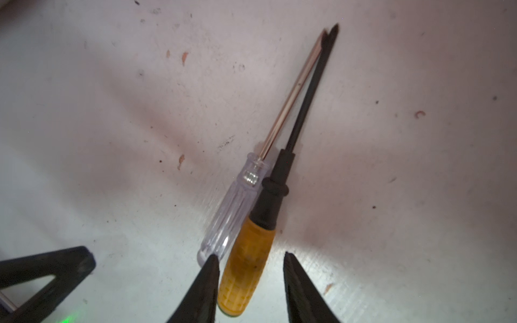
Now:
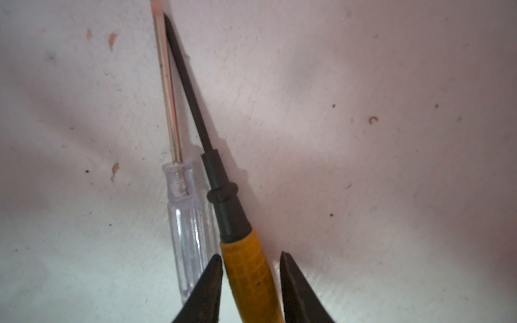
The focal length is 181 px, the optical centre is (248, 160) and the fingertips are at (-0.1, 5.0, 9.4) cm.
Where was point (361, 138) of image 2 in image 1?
[406, 132]
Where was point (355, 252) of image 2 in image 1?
[399, 246]
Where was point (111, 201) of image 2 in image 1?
[177, 186]
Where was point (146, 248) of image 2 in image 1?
[202, 227]
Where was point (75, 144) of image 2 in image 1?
[153, 140]
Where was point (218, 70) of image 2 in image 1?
[267, 76]
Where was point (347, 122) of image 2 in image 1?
[391, 117]
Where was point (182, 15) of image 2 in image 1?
[239, 32]
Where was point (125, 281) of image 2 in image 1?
[184, 254]
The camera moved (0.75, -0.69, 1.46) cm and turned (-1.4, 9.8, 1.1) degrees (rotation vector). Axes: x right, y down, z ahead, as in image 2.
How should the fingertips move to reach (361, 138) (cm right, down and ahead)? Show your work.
In image 1: (406, 132)
Lens distortion: small
Without the rotation = (406, 132) rotated by (1.4, -9.8, -1.1) degrees = (358, 129)
Disparity in y = 129 - 138 = -9 px, too small to triangulate
Depth ≈ 9.1 cm
Right of the camera = (x - centre x) · depth / focal length = (361 - 248) · 9.1 / 181 = 5.7 cm
Down from the camera = (y - centre y) · depth / focal length = (138 - 160) · 9.1 / 181 = -1.1 cm
From the fingertips = (right, down, depth) - fingertips = (5.7, -1.1, 9.1) - (-0.1, 5.0, 9.4) = (5.8, -6.1, -0.3) cm
Between the fingers? no
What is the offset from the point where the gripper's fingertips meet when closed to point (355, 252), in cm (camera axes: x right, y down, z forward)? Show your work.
In image 1: (399, 246)
Lens distortion: small
Without the rotation = (399, 246) rotated by (1.4, -9.8, -1.1) degrees = (353, 229)
Disparity in y = 229 - 252 = -23 px
Pixels from centre = 229 - 160 = 69 px
Depth = (focal length · move down - pixels from centre · move ahead) / disparity = (181 · (-0.69) - 69 · 1.46) / (-23) = (-124.89 - 100.74) / (-23) = -225.63 / (-23) = 9.8 cm
Right of the camera ≈ 5.9 cm
Down from the camera ≈ 4.7 cm
From the fingertips = (right, down, depth) - fingertips = (5.9, 4.7, 9.8) - (-0.1, 5.0, 9.4) = (6.0, -0.3, 0.4) cm
Between the fingers? no
